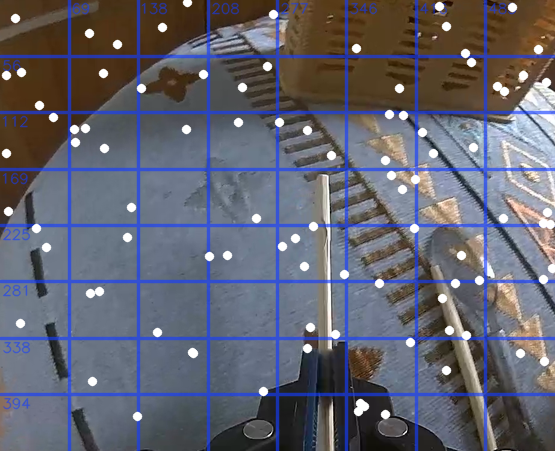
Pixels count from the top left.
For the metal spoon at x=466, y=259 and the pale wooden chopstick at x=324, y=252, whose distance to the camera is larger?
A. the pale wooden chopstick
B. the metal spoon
B

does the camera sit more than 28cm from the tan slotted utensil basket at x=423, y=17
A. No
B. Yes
A

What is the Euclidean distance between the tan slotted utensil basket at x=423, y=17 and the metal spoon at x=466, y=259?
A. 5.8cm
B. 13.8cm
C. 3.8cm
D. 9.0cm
B

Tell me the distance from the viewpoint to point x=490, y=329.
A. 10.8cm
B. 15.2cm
B

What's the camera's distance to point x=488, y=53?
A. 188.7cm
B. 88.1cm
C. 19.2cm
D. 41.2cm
C

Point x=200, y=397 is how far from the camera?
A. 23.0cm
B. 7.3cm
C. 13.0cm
C

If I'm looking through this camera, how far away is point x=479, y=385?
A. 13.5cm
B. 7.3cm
A

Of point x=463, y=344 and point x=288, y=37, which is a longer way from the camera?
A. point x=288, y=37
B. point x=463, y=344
A

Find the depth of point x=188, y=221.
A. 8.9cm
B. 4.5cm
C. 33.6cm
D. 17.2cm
D

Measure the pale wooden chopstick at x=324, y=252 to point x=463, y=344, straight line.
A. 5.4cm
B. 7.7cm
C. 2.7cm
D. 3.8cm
B

